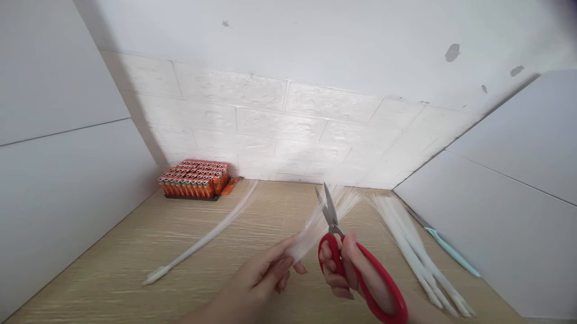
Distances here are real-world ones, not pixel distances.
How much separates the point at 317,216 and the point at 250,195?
8.68 inches

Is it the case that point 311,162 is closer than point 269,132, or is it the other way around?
point 269,132

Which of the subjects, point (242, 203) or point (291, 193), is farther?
point (291, 193)

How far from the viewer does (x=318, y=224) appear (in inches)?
9.09

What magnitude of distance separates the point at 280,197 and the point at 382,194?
1.143ft

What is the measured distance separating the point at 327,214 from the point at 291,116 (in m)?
0.267

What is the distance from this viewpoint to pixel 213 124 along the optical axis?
1.068ft

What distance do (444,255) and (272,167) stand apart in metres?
0.477

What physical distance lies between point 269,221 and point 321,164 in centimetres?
24.3

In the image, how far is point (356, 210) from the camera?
392 millimetres

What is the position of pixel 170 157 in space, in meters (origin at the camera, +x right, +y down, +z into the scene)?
(-0.333, -0.018, 0.389)

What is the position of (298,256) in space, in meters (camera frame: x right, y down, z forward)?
(0.009, 0.184, 0.207)

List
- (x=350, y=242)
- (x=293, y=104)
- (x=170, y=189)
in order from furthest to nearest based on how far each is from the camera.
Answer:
1. (x=170, y=189)
2. (x=293, y=104)
3. (x=350, y=242)

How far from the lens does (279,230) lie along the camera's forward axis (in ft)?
1.018

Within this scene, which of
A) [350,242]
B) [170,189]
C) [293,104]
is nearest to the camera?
[350,242]

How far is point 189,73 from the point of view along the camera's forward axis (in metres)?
0.252

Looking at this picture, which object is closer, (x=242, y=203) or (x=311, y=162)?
(x=242, y=203)

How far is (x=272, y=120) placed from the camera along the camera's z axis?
1.056 ft

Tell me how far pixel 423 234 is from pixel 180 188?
1.963 feet

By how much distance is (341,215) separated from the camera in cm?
26.7

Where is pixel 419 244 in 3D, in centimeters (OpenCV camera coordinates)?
(28.2, 24.2, 31.2)

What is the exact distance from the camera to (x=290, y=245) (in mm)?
205

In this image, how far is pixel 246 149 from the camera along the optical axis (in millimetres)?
376
